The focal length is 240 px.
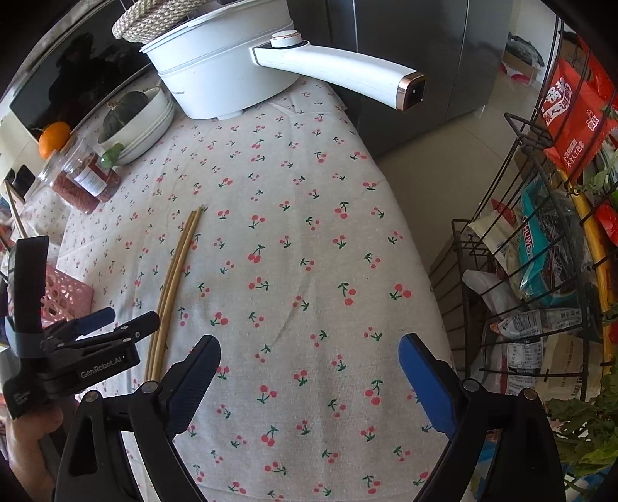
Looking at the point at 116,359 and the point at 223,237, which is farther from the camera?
the point at 223,237

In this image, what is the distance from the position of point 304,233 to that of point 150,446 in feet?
0.620

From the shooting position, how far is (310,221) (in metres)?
0.210

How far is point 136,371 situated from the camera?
0.183 metres

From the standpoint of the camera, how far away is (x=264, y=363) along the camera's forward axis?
17.3 centimetres

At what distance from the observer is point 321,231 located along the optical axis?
8.07 inches

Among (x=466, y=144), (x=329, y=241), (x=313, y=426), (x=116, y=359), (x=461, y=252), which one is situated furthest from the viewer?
(x=466, y=144)

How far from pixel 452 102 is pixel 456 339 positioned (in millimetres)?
728

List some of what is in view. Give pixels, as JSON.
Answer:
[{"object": "white pot", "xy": [219, 65]}]

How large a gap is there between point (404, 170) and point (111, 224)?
683mm

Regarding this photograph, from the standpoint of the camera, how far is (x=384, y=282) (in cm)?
17.8

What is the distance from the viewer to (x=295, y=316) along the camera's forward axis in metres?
0.182

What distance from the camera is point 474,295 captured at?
0.257 m

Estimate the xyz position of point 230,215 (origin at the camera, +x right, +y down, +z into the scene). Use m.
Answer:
(-0.082, -0.057, 0.228)

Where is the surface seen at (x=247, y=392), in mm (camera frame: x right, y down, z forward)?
(-50, 95, 166)

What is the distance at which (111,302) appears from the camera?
21.7cm

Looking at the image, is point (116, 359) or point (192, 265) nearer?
point (116, 359)

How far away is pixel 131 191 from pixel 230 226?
223 mm
